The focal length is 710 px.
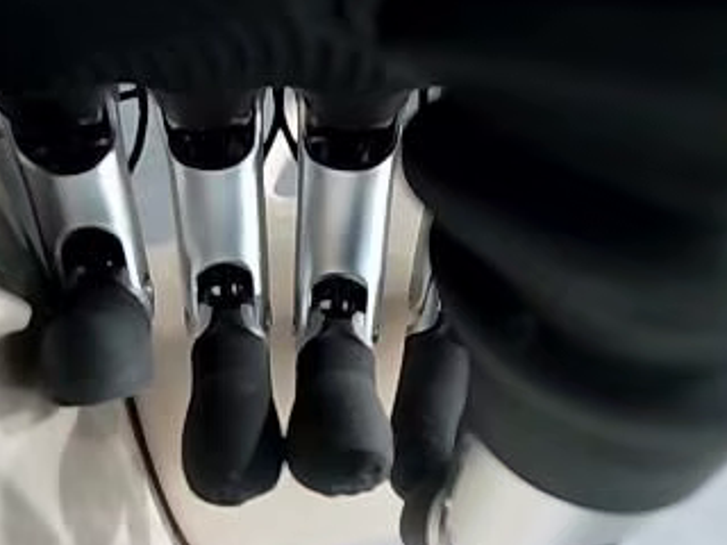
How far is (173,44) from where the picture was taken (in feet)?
0.26

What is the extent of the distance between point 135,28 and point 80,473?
76 millimetres

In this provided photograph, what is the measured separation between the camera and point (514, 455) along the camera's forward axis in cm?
8.3

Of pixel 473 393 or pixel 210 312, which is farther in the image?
pixel 210 312

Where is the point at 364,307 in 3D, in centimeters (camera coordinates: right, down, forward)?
(0.0, 0.7, 13.8)

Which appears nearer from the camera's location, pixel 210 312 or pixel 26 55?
pixel 26 55

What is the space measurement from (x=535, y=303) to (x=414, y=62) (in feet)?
0.08

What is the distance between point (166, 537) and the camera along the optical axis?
16.7 centimetres

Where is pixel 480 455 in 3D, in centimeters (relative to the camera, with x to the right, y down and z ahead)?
(1.5, 2.3, 8.9)

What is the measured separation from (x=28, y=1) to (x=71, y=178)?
0.139 ft

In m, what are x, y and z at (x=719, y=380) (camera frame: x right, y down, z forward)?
(0.031, 0.010, 0.066)

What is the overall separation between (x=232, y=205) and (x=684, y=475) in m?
0.09

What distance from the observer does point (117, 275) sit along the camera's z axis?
0.401 ft

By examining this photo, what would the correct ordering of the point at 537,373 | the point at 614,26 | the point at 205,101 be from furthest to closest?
1. the point at 205,101
2. the point at 537,373
3. the point at 614,26

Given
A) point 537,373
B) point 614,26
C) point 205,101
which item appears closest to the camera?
point 614,26

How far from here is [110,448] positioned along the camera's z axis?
13.7 cm

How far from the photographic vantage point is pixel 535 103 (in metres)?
0.06

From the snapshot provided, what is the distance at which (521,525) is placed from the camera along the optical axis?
9.2 centimetres

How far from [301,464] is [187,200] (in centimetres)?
5.1

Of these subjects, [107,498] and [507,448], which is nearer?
[507,448]

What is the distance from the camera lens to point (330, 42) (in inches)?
3.01

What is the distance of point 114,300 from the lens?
11.6 cm

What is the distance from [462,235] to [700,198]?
2.2 cm
